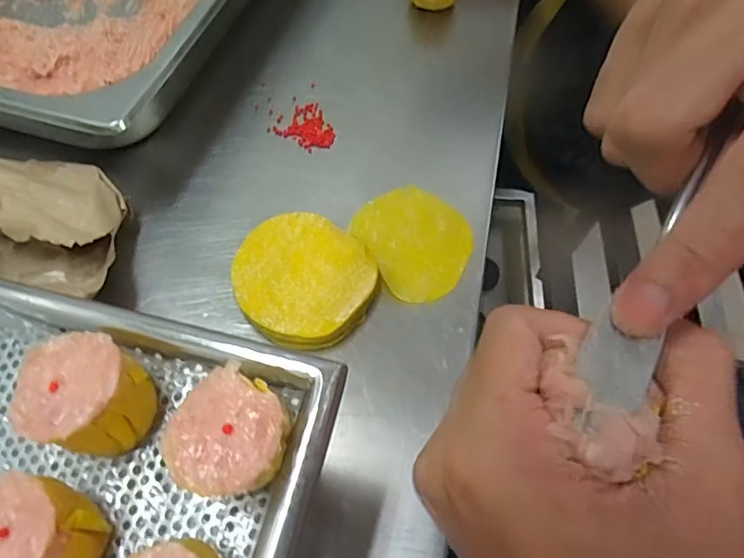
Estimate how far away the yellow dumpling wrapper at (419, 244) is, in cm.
31.1
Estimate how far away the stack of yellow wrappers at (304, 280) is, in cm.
29.1
